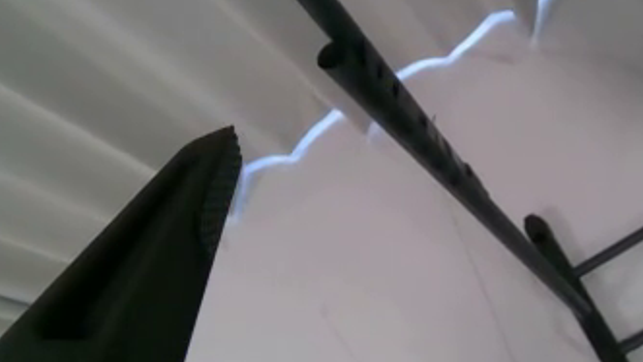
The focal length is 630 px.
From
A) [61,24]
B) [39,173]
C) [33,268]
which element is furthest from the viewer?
[33,268]

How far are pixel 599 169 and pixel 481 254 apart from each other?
25.9 cm

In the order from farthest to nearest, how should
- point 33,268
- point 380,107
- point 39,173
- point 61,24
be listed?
point 33,268, point 39,173, point 61,24, point 380,107

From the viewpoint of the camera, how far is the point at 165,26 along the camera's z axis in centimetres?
116.6

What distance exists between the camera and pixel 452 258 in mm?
1143

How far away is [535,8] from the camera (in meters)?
1.251

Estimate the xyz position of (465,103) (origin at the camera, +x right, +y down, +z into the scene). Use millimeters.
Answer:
(301, -161, 1282)

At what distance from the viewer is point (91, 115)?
1.245 metres

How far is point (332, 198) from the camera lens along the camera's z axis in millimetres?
1368

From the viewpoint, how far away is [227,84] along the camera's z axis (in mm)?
1308

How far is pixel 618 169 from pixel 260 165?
0.813 metres

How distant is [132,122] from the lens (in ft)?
4.242

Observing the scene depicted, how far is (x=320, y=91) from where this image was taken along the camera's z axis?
1.305 m

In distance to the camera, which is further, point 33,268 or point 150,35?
point 33,268

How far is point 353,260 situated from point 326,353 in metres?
0.184

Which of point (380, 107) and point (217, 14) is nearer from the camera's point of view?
point (380, 107)

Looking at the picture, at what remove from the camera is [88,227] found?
1.474 metres

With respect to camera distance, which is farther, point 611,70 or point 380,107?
point 611,70

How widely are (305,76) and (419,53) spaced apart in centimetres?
26.4

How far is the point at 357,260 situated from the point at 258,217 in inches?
11.77

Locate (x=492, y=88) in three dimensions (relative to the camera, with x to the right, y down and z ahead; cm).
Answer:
(35.3, -19.1, 126.0)

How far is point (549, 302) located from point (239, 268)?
69.1cm

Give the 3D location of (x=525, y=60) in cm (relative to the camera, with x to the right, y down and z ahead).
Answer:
(41.9, -24.6, 124.3)
